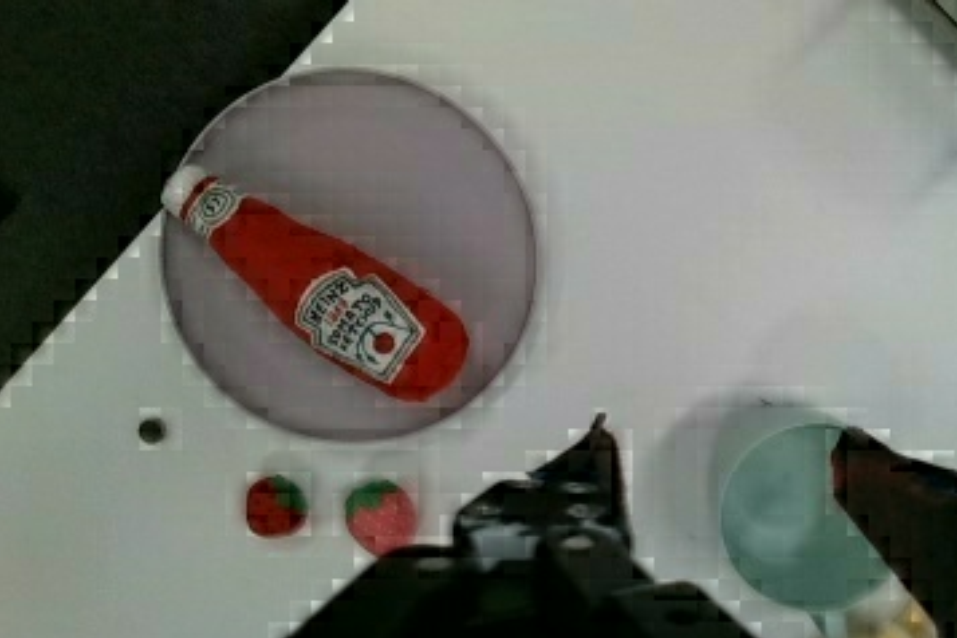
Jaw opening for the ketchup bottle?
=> Approximately 2.3 in.
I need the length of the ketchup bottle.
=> Approximately 8.5 in.
